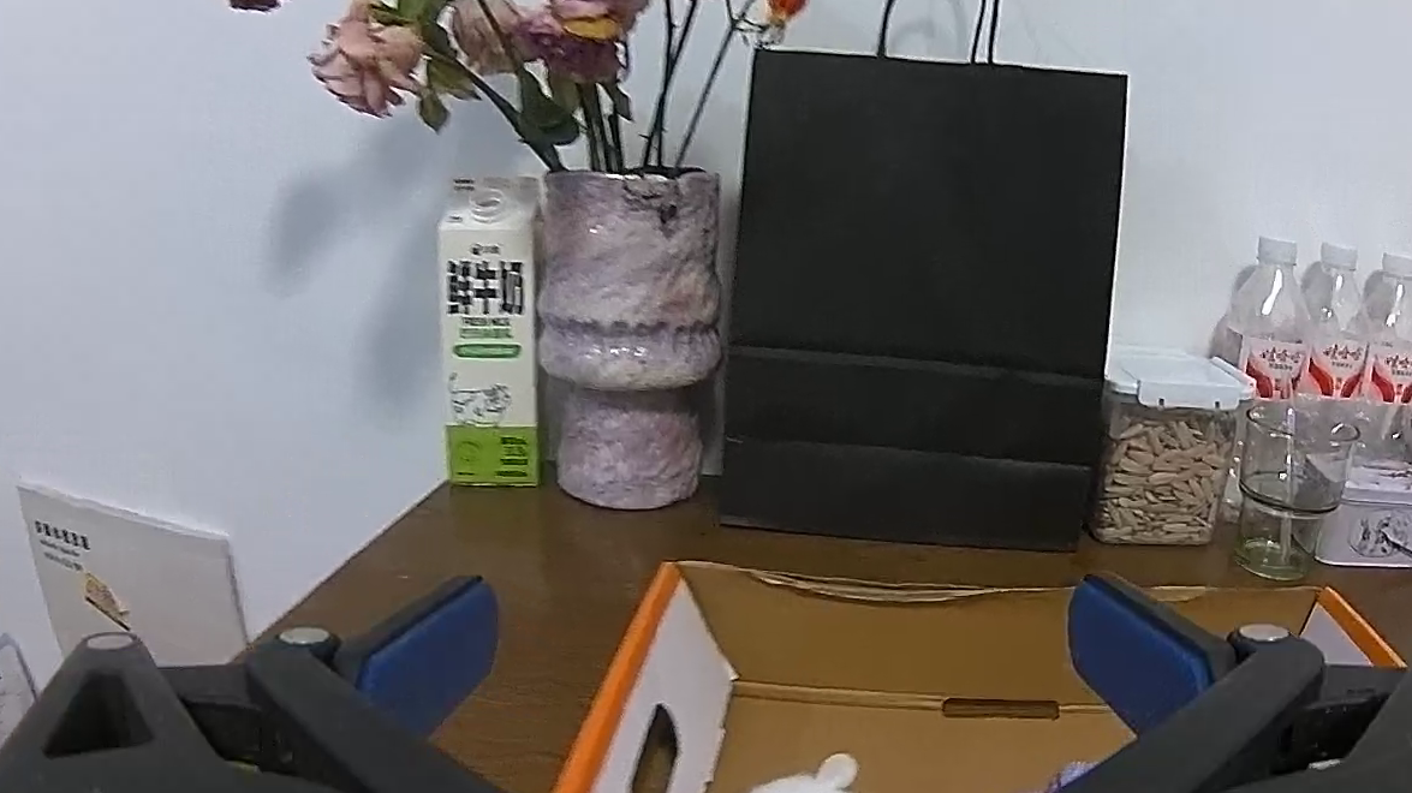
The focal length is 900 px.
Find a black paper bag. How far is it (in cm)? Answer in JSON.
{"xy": [928, 214], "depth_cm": 58.5}
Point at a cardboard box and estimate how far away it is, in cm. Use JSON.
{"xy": [955, 697], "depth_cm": 42.2}
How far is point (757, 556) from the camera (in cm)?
59.5
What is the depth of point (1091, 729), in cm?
40.0
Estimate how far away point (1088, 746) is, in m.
0.386
